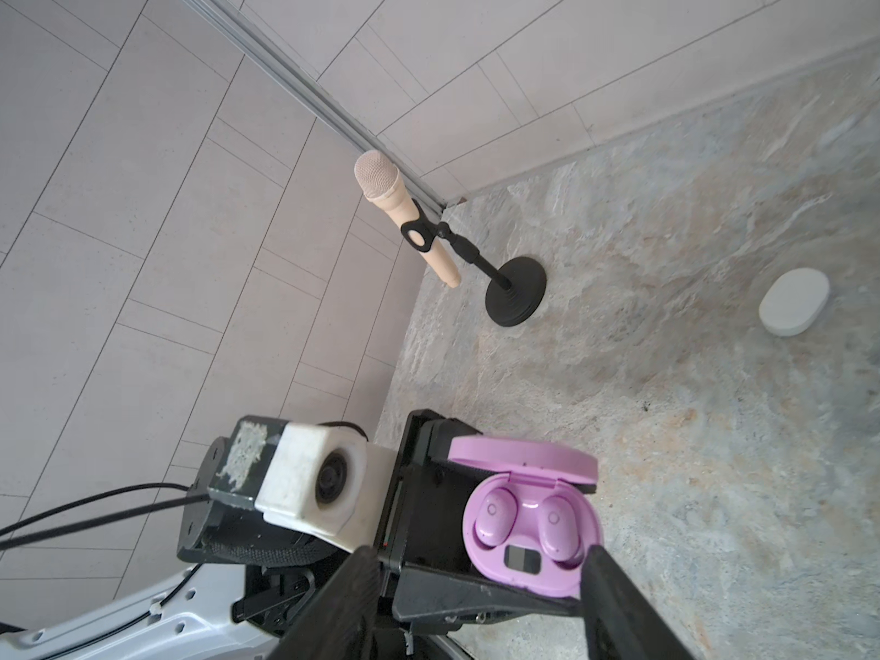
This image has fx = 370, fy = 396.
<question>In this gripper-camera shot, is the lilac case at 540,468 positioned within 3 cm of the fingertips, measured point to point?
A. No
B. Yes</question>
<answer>A</answer>
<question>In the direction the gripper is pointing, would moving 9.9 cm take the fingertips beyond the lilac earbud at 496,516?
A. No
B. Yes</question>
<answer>B</answer>
